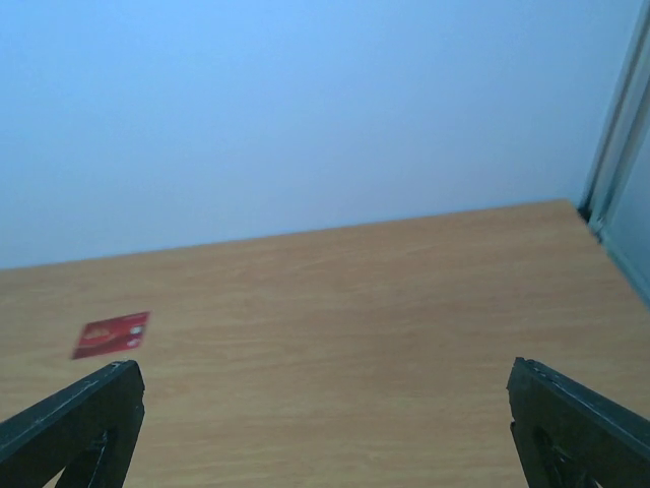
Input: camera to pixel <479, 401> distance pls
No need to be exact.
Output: It's 0.34 meters away.
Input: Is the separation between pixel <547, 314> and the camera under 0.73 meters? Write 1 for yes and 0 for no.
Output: 1
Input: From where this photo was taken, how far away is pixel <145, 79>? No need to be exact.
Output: 0.42 meters.
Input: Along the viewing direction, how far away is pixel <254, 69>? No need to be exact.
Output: 0.42 meters from the camera.
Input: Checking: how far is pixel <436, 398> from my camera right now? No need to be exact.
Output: Looks like 0.35 meters.
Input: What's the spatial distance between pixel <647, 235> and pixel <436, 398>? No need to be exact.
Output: Around 0.30 meters, point to point.
